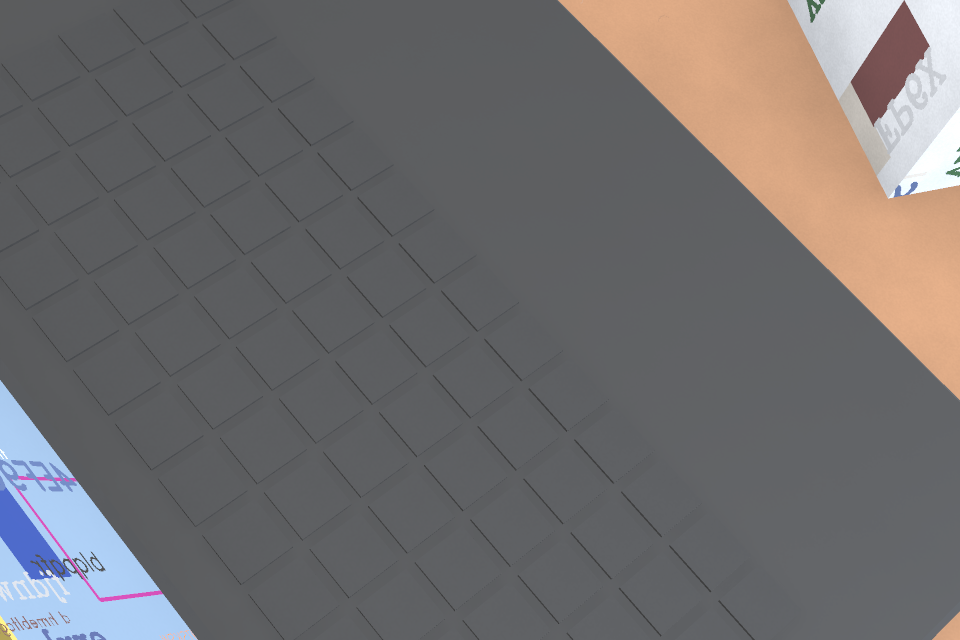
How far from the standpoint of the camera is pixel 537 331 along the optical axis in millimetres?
390

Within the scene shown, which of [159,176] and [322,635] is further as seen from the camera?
[159,176]

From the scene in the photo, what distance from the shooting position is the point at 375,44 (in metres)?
0.430

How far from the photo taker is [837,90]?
0.467m

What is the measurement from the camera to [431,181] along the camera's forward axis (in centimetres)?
40.9

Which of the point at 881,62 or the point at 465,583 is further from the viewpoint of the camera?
the point at 881,62

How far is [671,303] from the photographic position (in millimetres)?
404

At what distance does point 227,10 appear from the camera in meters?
0.426

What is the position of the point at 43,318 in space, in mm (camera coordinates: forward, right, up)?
(366, -116, 0)

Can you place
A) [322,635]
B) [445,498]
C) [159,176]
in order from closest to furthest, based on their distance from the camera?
[322,635] → [445,498] → [159,176]

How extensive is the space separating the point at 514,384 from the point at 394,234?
0.057 metres

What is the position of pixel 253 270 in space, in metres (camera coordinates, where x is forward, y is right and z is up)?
(0.385, -0.063, 0.014)

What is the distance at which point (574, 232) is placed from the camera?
410mm

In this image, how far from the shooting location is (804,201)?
1.463 ft

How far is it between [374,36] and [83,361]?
14.0 centimetres

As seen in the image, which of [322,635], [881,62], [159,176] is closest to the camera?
[322,635]

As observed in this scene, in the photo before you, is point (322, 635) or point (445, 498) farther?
point (445, 498)

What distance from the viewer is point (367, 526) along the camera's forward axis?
0.354 m

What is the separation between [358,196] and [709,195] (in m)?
0.109

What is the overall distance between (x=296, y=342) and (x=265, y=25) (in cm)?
11.0

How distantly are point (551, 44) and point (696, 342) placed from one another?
0.366ft

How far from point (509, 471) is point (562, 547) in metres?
0.025

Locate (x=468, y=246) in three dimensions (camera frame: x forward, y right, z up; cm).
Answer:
(40.0, -0.3, 2.1)
